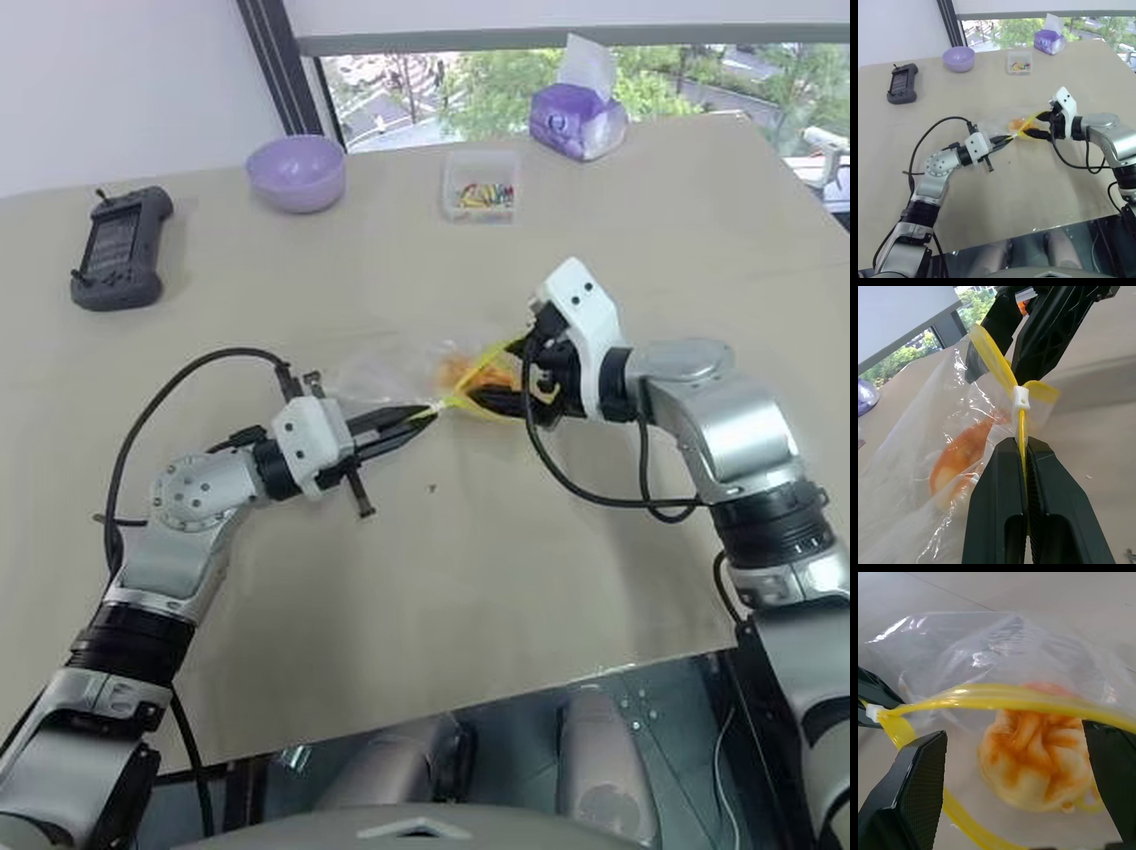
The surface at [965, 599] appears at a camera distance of 300 millimeters.
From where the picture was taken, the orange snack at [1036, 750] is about 130 millimeters away.
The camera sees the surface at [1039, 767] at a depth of 128 millimeters.
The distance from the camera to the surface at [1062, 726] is 131 millimeters.
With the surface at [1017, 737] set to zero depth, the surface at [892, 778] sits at -68 millimeters.
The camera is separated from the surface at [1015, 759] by 131 millimeters.
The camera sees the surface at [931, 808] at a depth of 76 millimeters.
